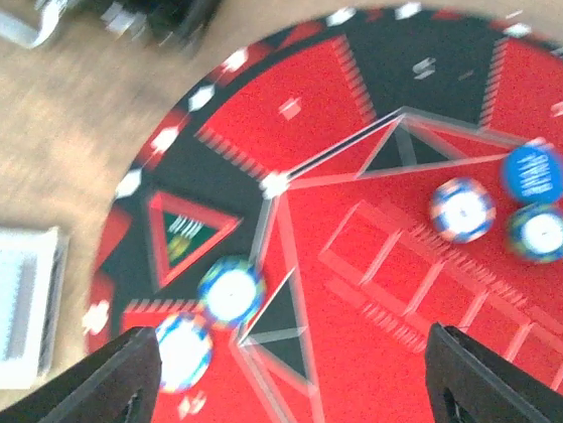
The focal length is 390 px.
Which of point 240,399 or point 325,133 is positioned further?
point 325,133

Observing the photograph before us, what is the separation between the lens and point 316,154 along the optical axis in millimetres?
294

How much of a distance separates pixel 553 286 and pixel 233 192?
243 mm

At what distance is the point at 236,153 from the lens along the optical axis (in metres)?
0.292

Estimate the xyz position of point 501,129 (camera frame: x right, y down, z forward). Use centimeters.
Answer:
(17.3, -6.5, 30.5)

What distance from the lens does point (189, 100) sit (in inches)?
11.78

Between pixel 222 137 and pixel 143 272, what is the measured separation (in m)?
0.112

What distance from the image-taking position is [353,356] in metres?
0.267

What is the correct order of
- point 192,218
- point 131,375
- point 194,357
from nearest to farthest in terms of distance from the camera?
point 131,375, point 194,357, point 192,218

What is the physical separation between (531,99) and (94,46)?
13.84 inches

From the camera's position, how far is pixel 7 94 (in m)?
0.296

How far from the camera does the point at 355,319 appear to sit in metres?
0.272

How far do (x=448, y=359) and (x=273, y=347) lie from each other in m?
0.197

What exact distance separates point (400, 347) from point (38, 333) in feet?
0.774

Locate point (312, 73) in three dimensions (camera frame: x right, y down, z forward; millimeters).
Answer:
(25, -109, 308)

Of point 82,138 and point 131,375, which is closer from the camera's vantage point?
point 131,375

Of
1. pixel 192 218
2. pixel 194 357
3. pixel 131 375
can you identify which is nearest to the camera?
pixel 131 375

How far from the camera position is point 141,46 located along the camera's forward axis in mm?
309

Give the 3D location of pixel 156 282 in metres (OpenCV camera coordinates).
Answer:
(-0.086, 0.049, 0.271)

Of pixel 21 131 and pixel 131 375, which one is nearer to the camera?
pixel 131 375

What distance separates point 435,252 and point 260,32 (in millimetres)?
219

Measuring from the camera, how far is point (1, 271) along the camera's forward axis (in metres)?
0.234

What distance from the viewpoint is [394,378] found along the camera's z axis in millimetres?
265
